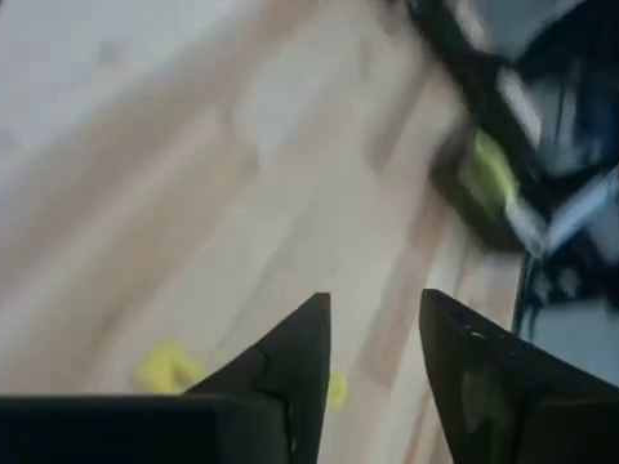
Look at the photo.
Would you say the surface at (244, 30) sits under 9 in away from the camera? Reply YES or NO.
NO.

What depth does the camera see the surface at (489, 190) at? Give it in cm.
About 38.7 cm.

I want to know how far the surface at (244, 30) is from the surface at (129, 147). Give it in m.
About 0.135 m.

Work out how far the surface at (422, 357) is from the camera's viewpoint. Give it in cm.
About 33.5 cm.

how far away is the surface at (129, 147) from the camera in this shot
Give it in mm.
About 233 mm.

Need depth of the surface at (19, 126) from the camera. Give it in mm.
About 204 mm.

